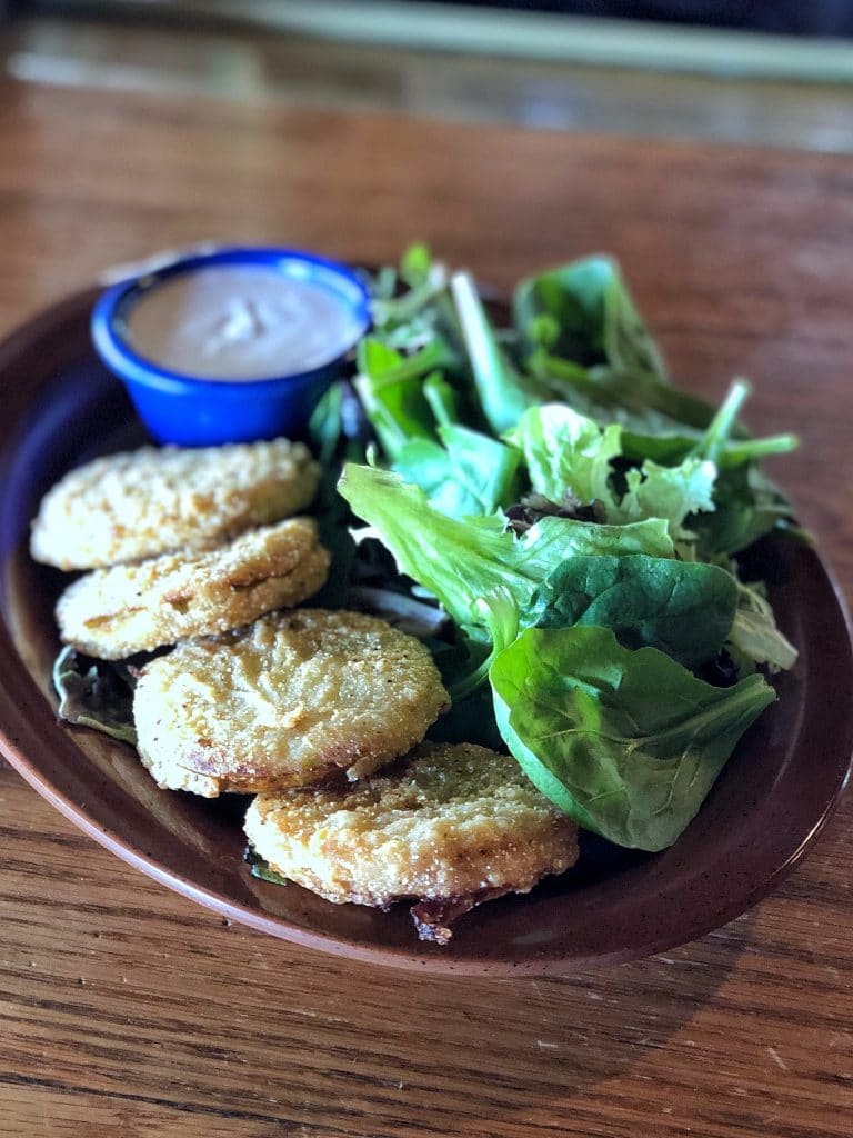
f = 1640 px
<question>In this image, which is closer: the breaded tomato slice @ [285, 702] or the point at [779, 337]? Answer in a sentence.</question>
<answer>Between the breaded tomato slice @ [285, 702] and the point at [779, 337], the one closer to the camera is the breaded tomato slice @ [285, 702].</answer>
<question>I'm checking: the fried green tomato @ [419, 835] further than 10cm from the camera?</question>
<answer>Yes.</answer>
<question>Which is further off, the blue ramekin or the point at [61, 722]? Answer in a sentence.</question>
<answer>When the blue ramekin and the point at [61, 722] are compared by camera distance, the farther is the blue ramekin.</answer>
<question>How far from the fried green tomato @ [419, 835] is the breaded tomato slice @ [285, 702]? Answer in a sentence.</question>
<answer>The segment joining the breaded tomato slice @ [285, 702] and the fried green tomato @ [419, 835] has a length of 4.6cm.</answer>
<question>Let me check the distance from the blue ramekin @ [223, 397] to the point at [61, 722]. Answer in a sentence.</question>
<answer>The estimated distance from the point at [61, 722] to the blue ramekin @ [223, 397] is 11.6cm.</answer>
